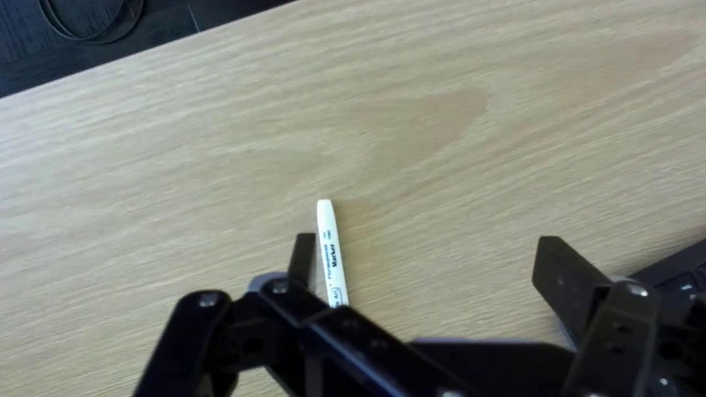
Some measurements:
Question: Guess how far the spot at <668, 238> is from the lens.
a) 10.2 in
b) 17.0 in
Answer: a)

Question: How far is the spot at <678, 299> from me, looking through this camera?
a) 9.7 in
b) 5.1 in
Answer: a)

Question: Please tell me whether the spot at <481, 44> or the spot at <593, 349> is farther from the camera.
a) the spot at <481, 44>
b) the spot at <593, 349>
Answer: a)

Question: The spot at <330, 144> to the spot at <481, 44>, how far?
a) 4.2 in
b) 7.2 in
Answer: a)

